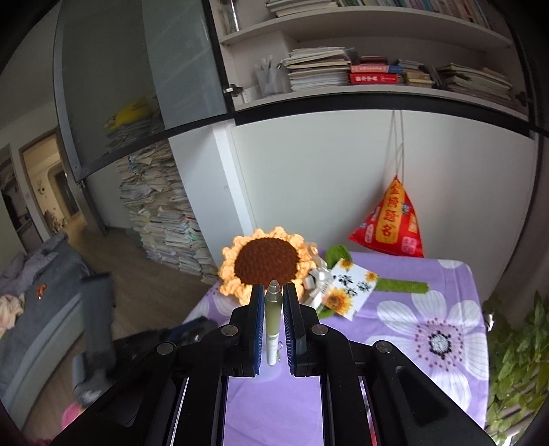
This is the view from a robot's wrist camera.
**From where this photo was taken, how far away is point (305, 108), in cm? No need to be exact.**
52 cm

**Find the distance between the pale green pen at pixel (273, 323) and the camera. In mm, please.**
126 mm

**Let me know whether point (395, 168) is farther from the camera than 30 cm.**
yes

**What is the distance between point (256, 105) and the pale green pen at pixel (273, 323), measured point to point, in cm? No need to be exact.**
63 cm

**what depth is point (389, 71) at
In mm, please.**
355 mm

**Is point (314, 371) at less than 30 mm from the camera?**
no

